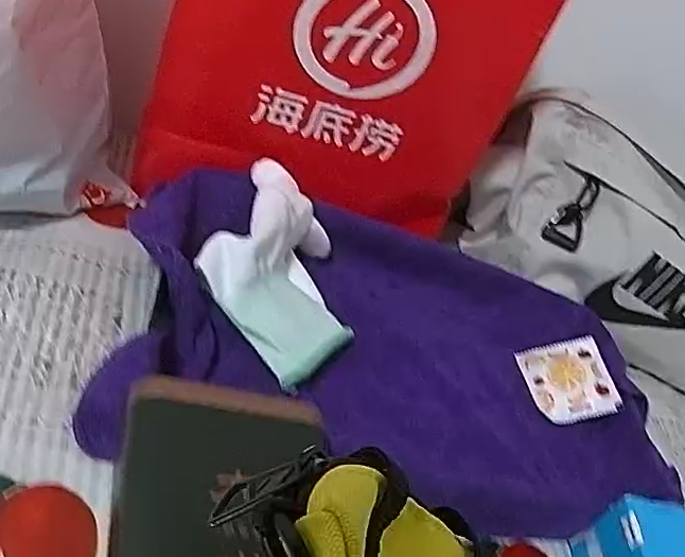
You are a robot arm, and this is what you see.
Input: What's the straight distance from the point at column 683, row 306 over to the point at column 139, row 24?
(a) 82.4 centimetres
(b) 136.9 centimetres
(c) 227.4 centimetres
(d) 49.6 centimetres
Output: (d)
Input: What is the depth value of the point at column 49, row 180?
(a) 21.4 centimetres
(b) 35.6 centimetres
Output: (b)
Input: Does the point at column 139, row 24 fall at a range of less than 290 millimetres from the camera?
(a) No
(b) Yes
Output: (a)
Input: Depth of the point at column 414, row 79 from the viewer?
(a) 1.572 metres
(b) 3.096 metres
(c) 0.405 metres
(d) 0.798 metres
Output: (c)
